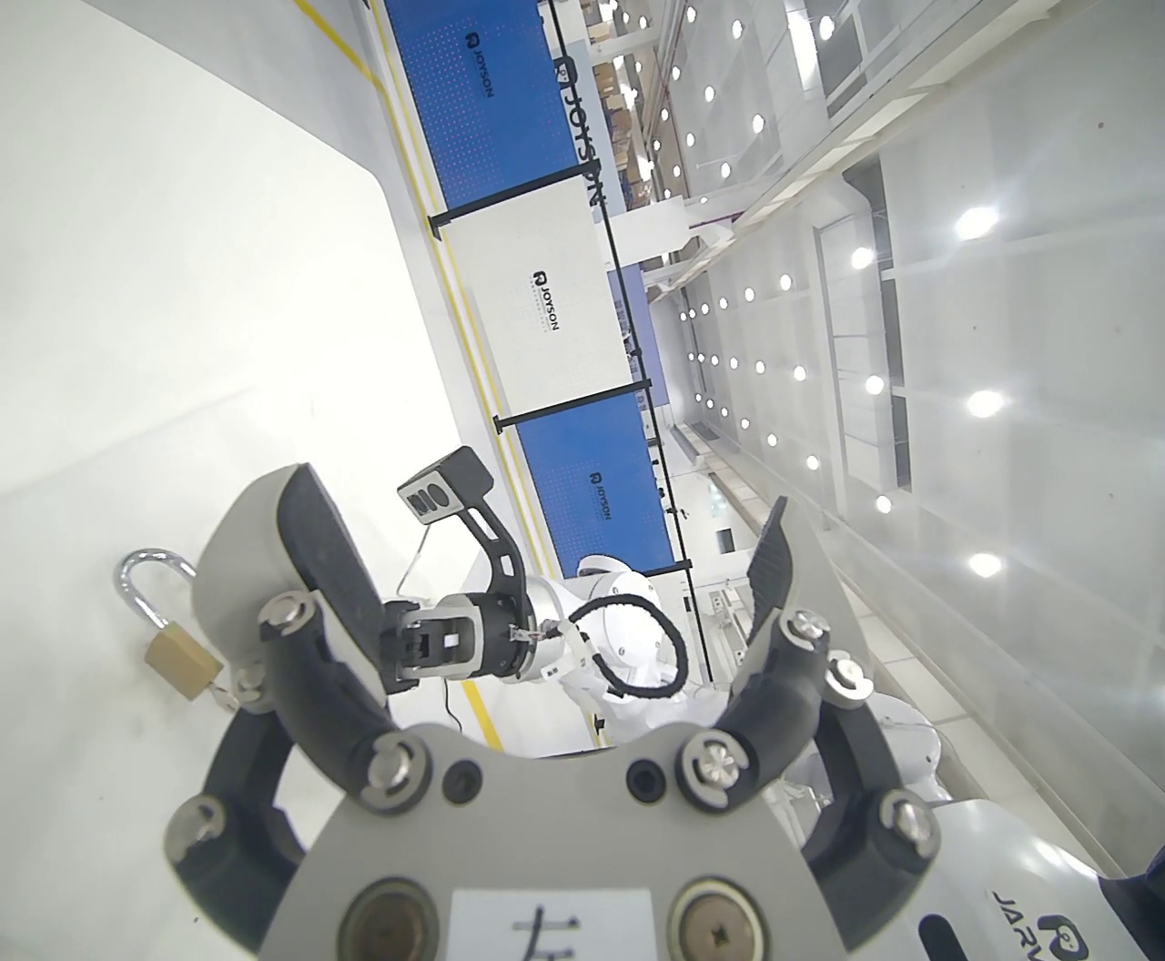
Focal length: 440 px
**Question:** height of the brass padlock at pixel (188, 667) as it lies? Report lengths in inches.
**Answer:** ~1.1 inches

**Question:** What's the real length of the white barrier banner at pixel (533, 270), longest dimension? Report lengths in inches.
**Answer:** ~49.0 inches

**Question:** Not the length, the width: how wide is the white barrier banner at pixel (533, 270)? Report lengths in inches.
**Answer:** ~33.1 inches

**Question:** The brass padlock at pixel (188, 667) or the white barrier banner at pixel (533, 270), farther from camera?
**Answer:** the white barrier banner

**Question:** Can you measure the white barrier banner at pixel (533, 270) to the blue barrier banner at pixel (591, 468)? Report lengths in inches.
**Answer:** ~52.3 inches

